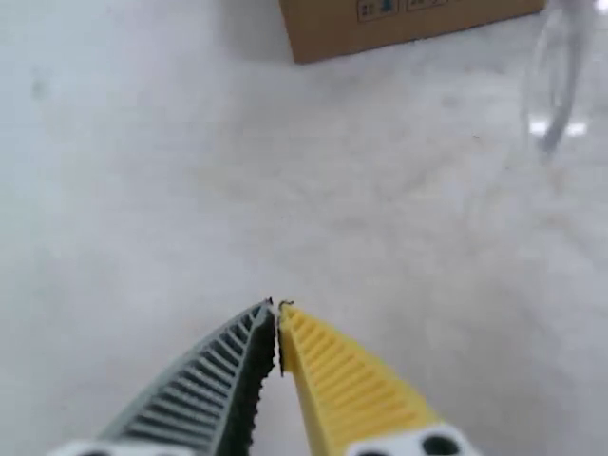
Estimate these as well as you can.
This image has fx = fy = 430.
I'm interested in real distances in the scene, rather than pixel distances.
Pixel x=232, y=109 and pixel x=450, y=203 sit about 11.9 centimetres from each other.
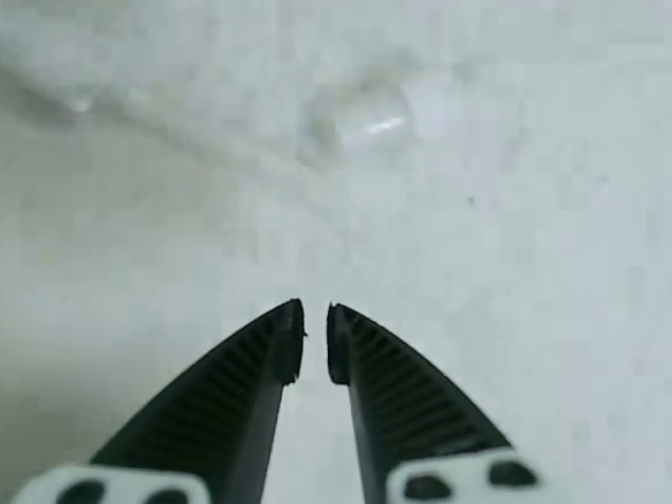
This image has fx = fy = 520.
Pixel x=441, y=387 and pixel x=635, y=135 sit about 17.0 centimetres from each other.
